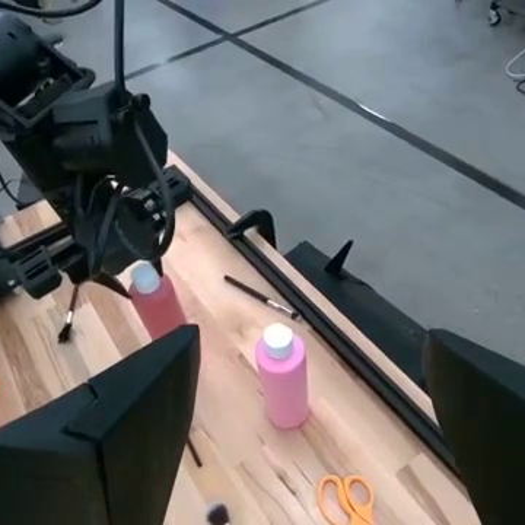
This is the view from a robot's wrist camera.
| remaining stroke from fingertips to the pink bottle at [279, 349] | 28.8 cm |
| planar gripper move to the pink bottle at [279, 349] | 0.1 cm left, 17.3 cm down |
